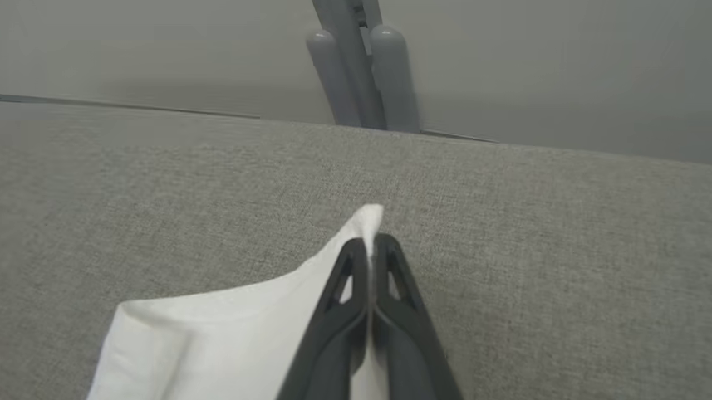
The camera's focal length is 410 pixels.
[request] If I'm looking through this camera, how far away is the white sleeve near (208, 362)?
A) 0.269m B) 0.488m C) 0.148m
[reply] C
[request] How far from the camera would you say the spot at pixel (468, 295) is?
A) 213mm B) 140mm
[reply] B
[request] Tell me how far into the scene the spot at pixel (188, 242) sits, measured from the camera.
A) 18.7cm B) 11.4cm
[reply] A
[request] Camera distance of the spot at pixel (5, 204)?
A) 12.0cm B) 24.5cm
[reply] B
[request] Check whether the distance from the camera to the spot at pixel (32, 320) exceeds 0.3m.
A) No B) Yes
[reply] A
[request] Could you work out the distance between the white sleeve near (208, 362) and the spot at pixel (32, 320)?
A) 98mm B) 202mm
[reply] A
